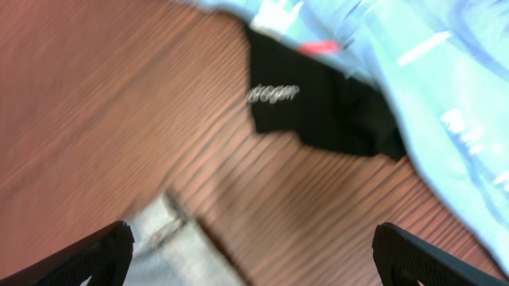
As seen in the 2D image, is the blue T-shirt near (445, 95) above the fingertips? Yes.
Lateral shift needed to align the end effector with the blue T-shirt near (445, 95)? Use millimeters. From here, 150 millimeters to the right.
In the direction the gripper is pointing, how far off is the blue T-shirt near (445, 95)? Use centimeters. I'd say 12.6 centimeters.
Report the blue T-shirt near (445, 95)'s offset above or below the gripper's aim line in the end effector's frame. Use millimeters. You'd move 21 millimeters up.
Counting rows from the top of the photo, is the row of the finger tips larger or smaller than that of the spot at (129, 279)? The row number is smaller for the finger tips.
